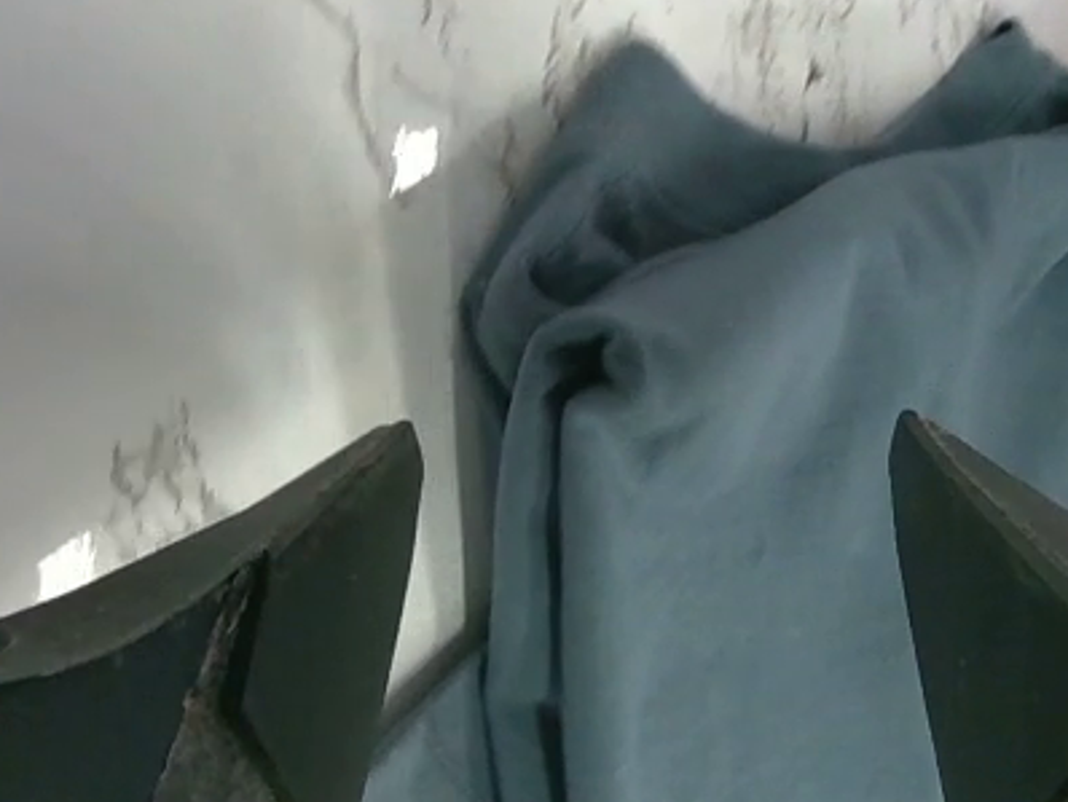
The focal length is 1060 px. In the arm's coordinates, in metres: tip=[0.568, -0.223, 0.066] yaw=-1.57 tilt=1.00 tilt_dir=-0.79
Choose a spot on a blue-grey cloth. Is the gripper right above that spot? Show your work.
Blue-grey cloth: at (680, 755)
Spot straight below the gripper: (449, 376)
Gap right in the image ≈ 0.044 m
Gap up in the image ≈ -0.092 m
Image right, in the arm's axes = (cos(yaw), sin(yaw)) = (cos(-1.57), sin(-1.57)) = (0.001, -1.000)
Image up, in the arm's axes = (-sin(yaw), cos(yaw)) = (1.000, 0.001)
Move = gap right × image right + gap up × image up = 0.044 × (0.001, -1.000) + (-0.092) × (1.000, 0.001) = (-0.092, -0.044) m
Target = tip + move = (0.568, -0.223) + (-0.092, -0.044) = (0.476, -0.267) m
Length of the move = √((-0.092)² + (-0.044)²) = 0.102 m
Lined up (within 0.02 m)? 0.102 ≥ 0.02, so no
